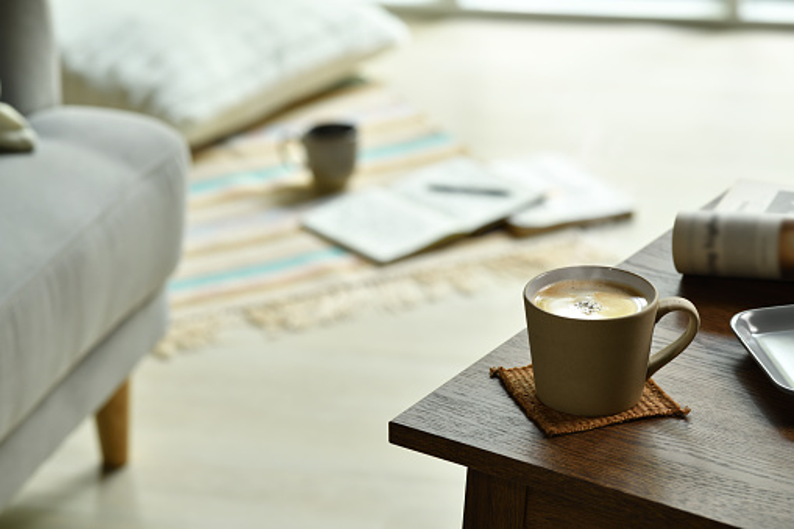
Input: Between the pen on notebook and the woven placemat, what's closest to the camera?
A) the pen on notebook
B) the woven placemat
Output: B)
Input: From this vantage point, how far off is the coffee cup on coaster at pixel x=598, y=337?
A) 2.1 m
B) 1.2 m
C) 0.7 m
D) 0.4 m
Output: B)
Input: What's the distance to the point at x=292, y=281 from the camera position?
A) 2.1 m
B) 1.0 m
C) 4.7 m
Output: A)
